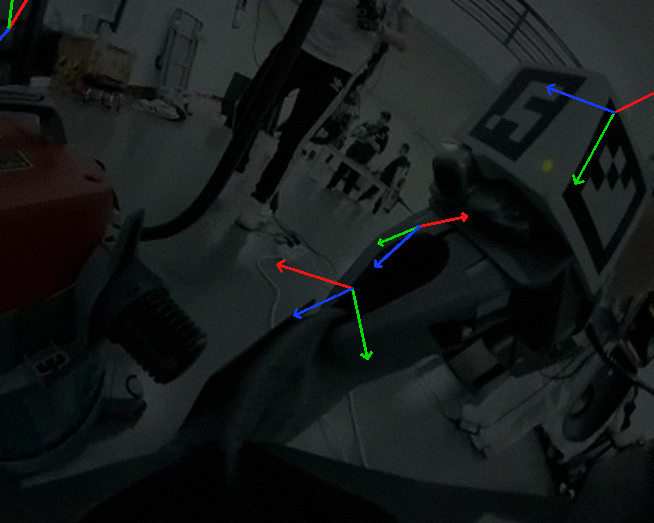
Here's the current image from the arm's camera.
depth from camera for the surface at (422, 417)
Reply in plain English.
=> Estimated at 1061 mm.
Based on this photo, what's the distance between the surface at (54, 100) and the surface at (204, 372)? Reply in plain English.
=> That's roughly 2355 mm.
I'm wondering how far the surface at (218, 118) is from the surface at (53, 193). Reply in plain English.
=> Roughly 4251 mm in a straight line.
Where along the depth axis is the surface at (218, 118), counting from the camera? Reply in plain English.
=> Close to 3594 mm.
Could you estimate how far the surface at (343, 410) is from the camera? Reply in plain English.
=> 774 mm or so.
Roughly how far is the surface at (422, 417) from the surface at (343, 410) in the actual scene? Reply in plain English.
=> Roughly 494 mm.
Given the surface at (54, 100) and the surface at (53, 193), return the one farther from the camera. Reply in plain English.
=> It's the surface at (54, 100).
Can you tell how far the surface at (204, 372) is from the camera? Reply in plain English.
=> Depth: 544 mm.
